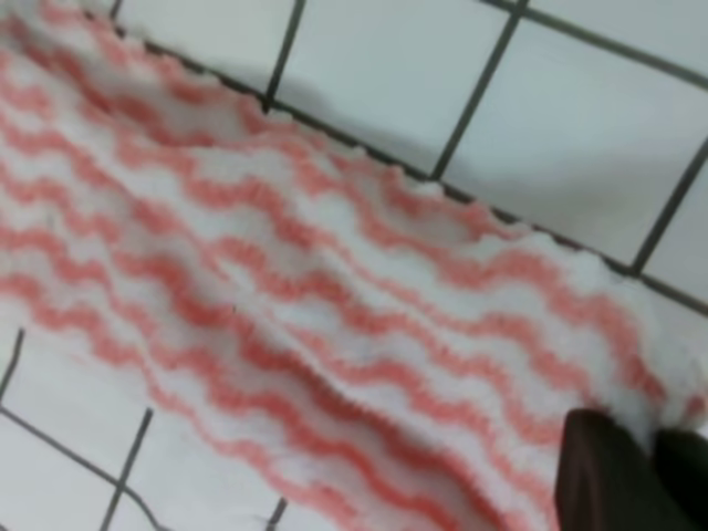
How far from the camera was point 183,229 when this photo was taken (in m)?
0.17

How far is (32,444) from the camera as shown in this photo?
0.22 meters

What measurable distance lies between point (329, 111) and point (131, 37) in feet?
0.19

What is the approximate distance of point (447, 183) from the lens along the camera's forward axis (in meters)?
0.17

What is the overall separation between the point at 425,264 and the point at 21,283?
0.12m

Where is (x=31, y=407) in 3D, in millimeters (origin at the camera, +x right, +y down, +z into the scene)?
(-100, 40, 219)

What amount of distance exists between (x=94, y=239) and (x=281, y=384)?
0.212ft

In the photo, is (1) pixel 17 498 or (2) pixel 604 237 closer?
(2) pixel 604 237

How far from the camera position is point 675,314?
15.8 centimetres

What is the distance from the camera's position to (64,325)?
188 millimetres

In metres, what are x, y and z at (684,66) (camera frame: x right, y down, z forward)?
(0.075, -0.048, 0.148)

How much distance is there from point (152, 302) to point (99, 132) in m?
0.05

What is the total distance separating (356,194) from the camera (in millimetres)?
158

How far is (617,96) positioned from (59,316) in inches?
6.06

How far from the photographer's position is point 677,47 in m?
0.15

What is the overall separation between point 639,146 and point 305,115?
8.1cm

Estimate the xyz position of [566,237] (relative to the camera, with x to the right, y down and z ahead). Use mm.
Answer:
(54, -11, 161)

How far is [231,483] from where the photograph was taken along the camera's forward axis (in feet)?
0.62

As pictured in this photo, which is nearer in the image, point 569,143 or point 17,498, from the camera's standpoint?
point 569,143

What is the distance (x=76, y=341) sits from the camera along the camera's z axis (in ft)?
0.62

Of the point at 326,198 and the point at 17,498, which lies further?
the point at 17,498
